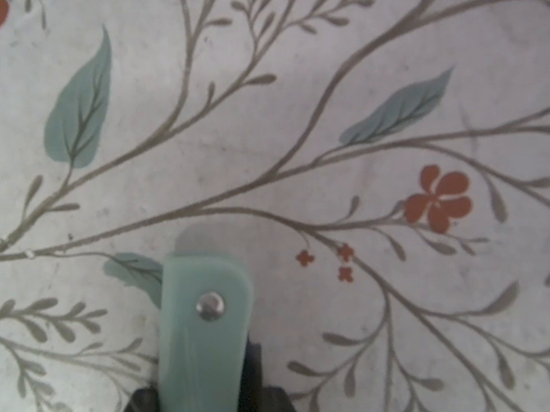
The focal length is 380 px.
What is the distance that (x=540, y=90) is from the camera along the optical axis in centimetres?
10.3

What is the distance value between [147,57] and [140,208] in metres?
0.035

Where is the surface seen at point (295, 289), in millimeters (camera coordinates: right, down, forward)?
(4, 20, 99)

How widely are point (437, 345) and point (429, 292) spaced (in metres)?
0.013

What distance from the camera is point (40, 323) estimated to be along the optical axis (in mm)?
91

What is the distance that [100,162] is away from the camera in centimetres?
9.0

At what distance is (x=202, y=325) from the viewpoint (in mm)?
87

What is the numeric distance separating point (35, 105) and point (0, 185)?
0.022 meters

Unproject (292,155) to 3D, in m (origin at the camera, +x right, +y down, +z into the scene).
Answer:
(0.004, -0.012, 0.096)

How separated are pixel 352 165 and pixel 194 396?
0.064 meters

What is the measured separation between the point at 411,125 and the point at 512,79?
0.084 ft

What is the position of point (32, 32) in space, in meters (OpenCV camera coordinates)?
(-0.061, -0.041, 0.085)

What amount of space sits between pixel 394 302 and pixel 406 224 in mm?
19

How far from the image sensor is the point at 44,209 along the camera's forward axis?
0.089 m

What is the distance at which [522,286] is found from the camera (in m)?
0.106

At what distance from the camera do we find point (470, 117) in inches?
3.98

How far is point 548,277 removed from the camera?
0.351 feet

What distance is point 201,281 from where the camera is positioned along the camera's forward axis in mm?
87
